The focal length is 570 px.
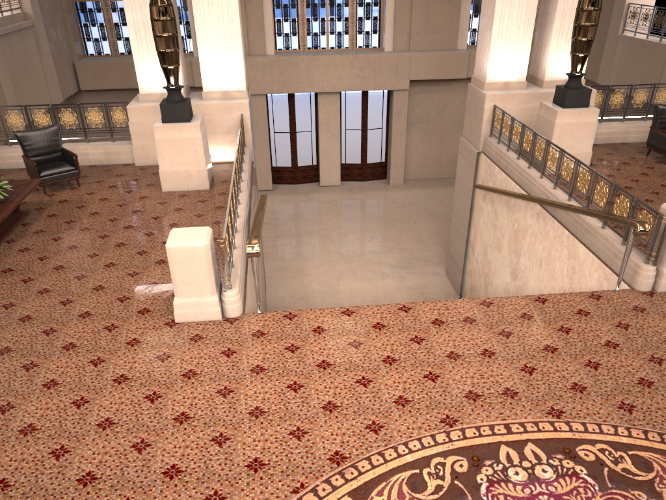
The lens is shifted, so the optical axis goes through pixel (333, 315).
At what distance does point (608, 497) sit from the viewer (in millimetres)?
3700

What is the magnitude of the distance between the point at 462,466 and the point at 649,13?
14.7m

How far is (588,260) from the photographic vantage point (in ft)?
22.1

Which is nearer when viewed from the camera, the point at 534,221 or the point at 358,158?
the point at 534,221

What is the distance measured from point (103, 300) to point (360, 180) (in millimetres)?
12763

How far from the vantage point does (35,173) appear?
27.3 ft

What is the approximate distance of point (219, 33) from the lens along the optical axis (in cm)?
897

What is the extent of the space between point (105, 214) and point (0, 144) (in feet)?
15.0

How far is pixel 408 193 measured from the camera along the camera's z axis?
1679 cm

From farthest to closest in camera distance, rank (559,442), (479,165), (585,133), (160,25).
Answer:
(479,165), (585,133), (160,25), (559,442)

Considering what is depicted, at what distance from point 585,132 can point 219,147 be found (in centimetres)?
583

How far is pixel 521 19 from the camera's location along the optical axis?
9.30 meters

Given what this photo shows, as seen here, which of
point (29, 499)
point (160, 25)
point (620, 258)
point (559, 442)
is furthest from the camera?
point (160, 25)

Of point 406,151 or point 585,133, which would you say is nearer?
point 585,133

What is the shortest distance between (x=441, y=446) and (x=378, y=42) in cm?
1471

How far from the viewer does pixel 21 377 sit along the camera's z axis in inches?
190

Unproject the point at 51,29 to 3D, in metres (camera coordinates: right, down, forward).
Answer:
(-6.69, -6.80, 13.63)

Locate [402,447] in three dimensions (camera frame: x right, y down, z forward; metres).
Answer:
(0.49, 0.94, 4.09)

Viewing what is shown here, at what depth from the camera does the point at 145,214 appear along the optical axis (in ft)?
25.7

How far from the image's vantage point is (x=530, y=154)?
27.5 ft

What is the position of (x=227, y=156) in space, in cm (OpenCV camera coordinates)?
(-178, -269, 970)

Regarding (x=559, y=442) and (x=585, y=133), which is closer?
(x=559, y=442)

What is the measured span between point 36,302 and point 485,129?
762 cm
